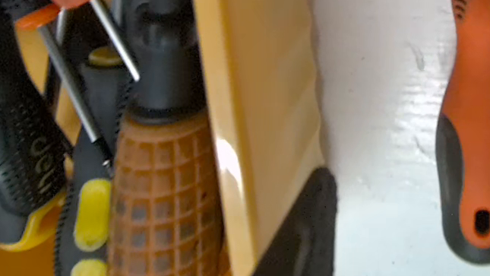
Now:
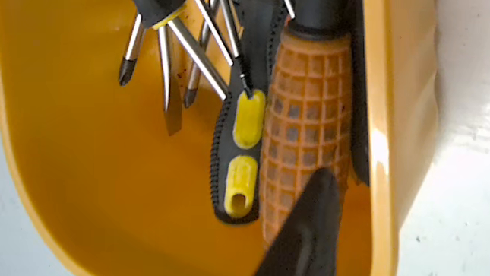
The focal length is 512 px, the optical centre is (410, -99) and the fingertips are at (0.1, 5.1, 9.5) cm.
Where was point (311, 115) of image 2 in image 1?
[161, 214]
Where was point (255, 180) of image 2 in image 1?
out of view
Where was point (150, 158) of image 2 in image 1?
out of view
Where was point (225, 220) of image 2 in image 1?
out of view
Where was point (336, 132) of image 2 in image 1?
[196, 225]
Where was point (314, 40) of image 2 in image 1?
[159, 125]
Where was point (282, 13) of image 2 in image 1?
[129, 90]
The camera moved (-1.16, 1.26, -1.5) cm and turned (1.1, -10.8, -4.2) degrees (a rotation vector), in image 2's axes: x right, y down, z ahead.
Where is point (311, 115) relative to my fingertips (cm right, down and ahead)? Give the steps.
Match in image 1: (161, 214)
Lens distortion: small
Without the rotation = (161, 214) rotated by (-1.1, 10.8, 4.2) degrees = (249, 190)
Parallax in y = 190 - 115 = 75 px
Pixels from centre = 190 - (-99) = 289 px
Depth = (focal length * move down - pixels from centre * move ahead) / parallax = (512 * 1.26 - 289 * (-1.5)) / 75 = (645.12 - (-433.5)) / 75 = 1078.62 / 75 = 14.4 cm
Right of the camera: about -2.8 cm
Down from the camera: about 5.6 cm
From the fingertips = (right, down, depth) - fingertips = (-2.8, 5.6, 14.4) - (0.1, 5.1, 9.5) = (-2.9, 0.5, 4.9) cm
Would closing now pinch that exact spot? no
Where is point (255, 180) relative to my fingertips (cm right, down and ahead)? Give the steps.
Match in image 1: out of view, so can't triangulate
Depth: about 18.3 cm
Right of the camera: about -5.6 cm
Down from the camera: about 9.3 cm
From the fingertips = (right, down, depth) - fingertips = (-5.6, 9.3, 18.3) - (0.1, 5.1, 9.5) = (-5.7, 4.2, 8.8) cm
Would closing now pinch that exact spot? no
